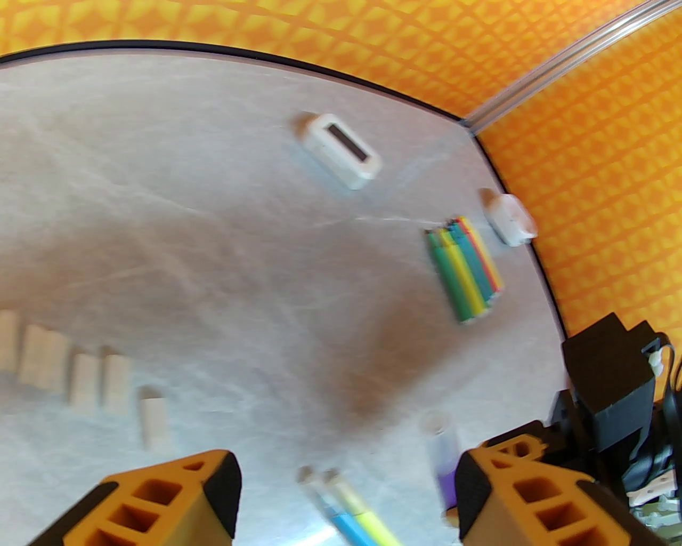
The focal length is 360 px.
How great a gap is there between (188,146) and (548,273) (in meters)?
0.74

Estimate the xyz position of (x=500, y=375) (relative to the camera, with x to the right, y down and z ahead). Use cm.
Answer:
(21.0, 11.5, 42.4)

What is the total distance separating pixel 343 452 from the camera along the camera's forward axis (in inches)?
10.19

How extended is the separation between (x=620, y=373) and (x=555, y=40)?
75.7 centimetres

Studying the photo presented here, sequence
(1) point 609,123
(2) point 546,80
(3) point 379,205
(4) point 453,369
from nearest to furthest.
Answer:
1. (4) point 453,369
2. (3) point 379,205
3. (1) point 609,123
4. (2) point 546,80

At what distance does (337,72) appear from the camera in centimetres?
48.3

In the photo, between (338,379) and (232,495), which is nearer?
(232,495)

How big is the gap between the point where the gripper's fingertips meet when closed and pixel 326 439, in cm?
17.7

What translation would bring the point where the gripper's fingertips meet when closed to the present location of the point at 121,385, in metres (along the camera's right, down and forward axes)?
(-0.129, 0.015, 0.091)

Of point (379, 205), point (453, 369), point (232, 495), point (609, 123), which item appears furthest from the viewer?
point (609, 123)

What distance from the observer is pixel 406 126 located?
522 millimetres

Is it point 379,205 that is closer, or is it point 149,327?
point 149,327

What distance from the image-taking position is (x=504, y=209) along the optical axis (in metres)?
0.54

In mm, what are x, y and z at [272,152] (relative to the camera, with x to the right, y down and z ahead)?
(-66, -131, 329)

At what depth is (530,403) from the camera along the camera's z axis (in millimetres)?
453

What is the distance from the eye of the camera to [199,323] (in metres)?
0.23

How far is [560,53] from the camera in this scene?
0.52m

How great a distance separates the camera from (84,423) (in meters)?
0.16

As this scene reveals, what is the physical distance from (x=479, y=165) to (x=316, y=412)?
602mm

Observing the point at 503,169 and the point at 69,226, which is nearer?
the point at 69,226

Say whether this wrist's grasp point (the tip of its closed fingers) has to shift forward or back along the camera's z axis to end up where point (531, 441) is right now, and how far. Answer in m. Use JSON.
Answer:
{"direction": "forward", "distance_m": 0.076}

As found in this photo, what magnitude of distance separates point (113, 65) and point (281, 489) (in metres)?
0.41

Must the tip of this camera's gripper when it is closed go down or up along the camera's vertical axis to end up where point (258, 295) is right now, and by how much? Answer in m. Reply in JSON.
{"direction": "up", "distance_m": 0.039}

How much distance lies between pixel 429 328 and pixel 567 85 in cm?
67.0

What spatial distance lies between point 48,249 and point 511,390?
52.6 cm

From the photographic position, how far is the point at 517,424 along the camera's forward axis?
0.41 metres

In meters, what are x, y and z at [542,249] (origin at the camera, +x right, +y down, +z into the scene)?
(0.455, -0.083, 0.705)
